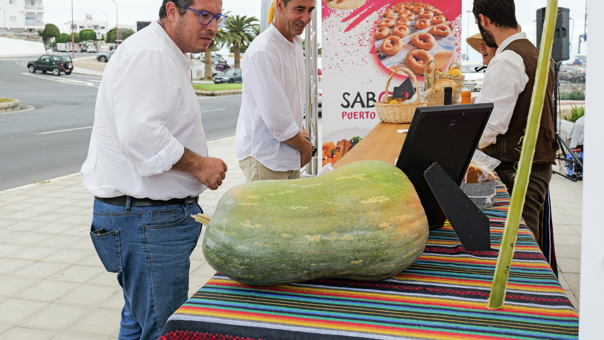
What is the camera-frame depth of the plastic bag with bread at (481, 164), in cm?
164.6
